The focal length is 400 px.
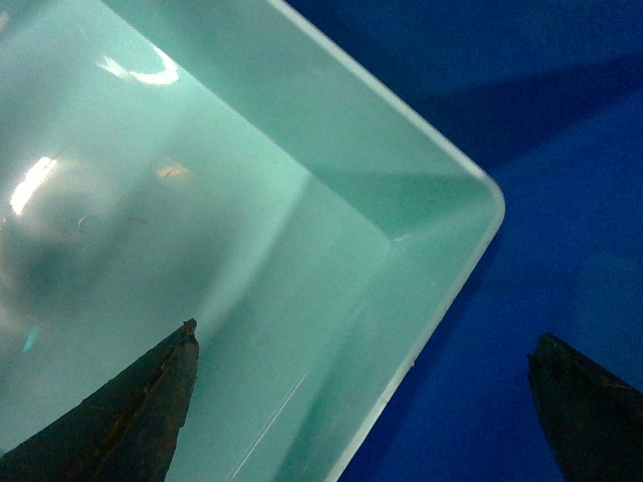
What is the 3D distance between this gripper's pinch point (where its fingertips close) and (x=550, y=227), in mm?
107

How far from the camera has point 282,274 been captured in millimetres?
229

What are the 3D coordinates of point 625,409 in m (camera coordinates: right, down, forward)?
(0.054, 0.029, 0.072)

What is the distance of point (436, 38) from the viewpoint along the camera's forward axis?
18.3 cm

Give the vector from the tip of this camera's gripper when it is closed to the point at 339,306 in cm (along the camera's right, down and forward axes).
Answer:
(-0.3, 1.0, 12.8)

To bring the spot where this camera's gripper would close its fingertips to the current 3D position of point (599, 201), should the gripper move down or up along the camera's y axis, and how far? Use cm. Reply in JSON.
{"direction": "up", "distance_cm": 4.1}

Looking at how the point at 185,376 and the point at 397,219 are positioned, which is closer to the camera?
the point at 185,376

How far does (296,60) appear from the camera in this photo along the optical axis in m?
0.159

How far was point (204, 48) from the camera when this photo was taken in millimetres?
205

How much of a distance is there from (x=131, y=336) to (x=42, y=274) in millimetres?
55

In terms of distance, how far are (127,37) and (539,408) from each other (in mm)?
267

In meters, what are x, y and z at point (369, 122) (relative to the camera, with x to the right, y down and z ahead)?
(0.017, -0.053, 0.166)

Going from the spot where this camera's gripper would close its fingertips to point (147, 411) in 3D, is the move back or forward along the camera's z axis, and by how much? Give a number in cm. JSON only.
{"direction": "back", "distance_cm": 2.5}

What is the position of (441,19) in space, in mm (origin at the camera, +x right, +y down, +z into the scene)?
(49, -101, 174)

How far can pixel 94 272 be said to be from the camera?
0.688 feet

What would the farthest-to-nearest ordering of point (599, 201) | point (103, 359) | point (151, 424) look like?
point (103, 359), point (599, 201), point (151, 424)

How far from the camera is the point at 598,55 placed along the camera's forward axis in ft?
0.509

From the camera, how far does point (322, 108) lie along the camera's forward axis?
18.0 centimetres

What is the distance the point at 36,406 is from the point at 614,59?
299 mm

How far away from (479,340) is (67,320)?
0.199m

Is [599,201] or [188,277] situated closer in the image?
[599,201]

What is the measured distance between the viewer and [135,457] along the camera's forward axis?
74mm

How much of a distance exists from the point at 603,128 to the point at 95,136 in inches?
9.70

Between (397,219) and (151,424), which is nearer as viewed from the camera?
(151,424)

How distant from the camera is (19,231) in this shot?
0.206 meters

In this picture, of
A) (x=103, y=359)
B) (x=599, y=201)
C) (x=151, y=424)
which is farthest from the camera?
(x=103, y=359)

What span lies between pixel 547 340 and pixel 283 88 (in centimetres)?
15.1
